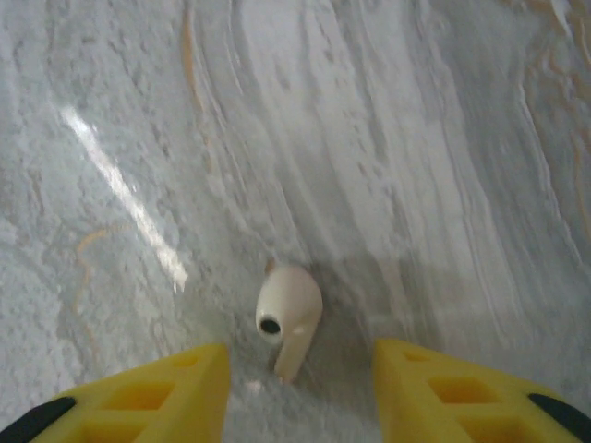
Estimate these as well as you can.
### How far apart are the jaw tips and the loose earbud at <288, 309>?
That's about 1.8 cm.

